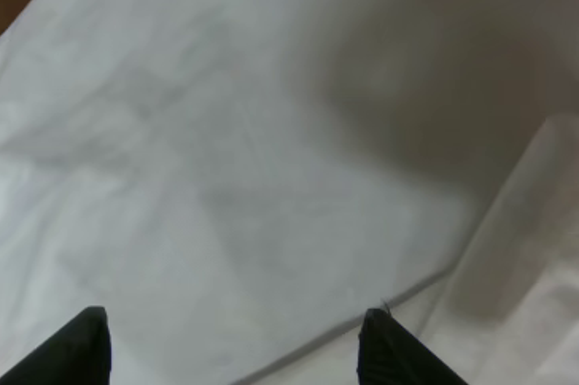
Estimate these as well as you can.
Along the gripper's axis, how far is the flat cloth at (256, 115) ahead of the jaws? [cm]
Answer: 10.5 cm
